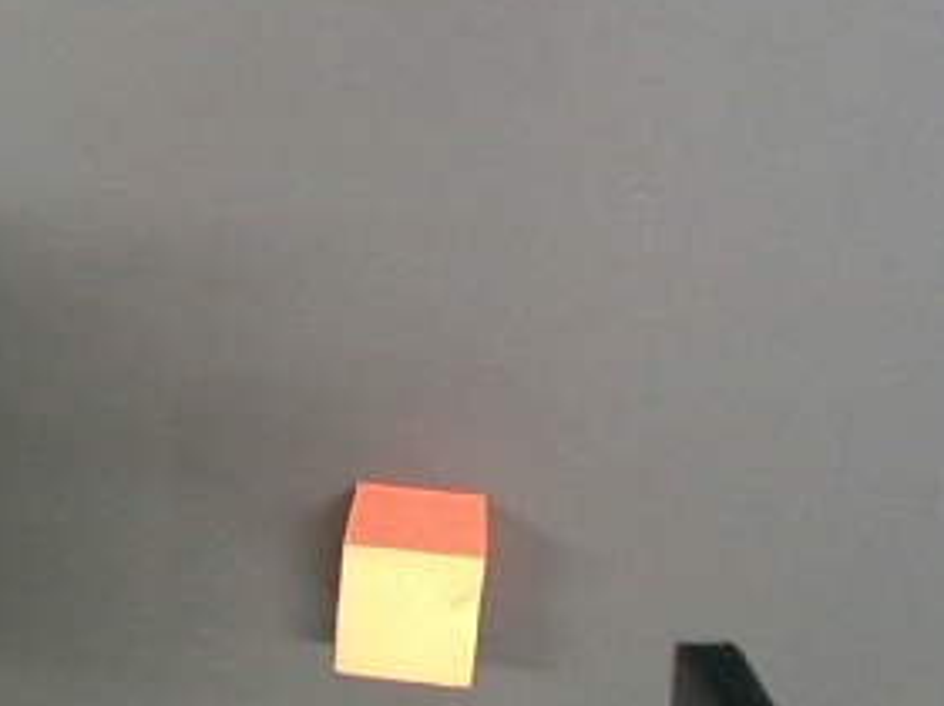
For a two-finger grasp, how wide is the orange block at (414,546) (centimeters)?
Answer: 5.8 centimeters or so.
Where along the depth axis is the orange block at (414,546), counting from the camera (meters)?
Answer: Approximately 0.557 meters.
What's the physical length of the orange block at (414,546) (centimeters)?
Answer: 8.5 centimeters or so.
